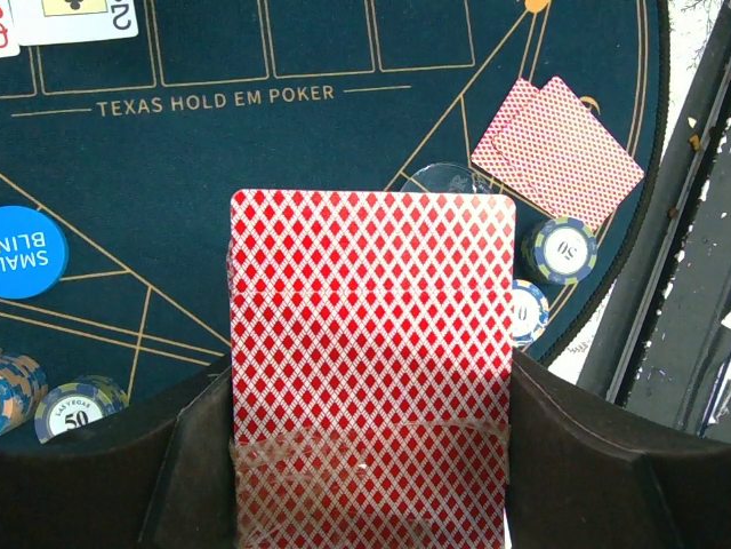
Query: what depth is the surface at (198, 344) at
a: 52 centimetres
b: 95 centimetres
c: 29 centimetres
Result: c
Query: Going by depth from the camera, is the surface at (411, 54) the nearer one relative to the surface at (506, 431)?
a: No
b: Yes
Result: a
Query: For this image, is the surface at (532, 74) less than 20 centimetres away from the camera?
a: No
b: Yes
Result: a
